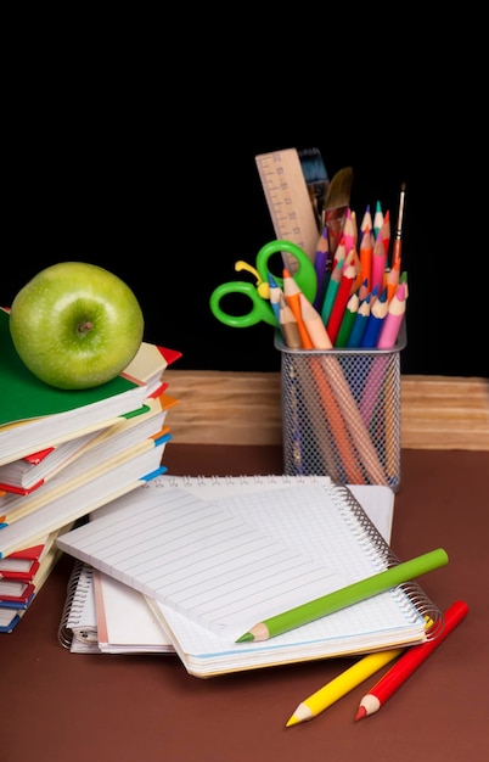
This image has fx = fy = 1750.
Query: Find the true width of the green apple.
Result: Approx. 3.1 in.
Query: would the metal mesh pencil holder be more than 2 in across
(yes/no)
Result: Yes.
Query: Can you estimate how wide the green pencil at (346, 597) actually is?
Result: Approx. 0.4 in.
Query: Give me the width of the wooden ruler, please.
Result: Approx. 1.1 in.
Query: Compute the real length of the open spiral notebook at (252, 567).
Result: Approx. 9.1 in.
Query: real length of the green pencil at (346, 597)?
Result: Approx. 5.1 in.
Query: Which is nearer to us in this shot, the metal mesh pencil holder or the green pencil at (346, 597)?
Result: The green pencil.
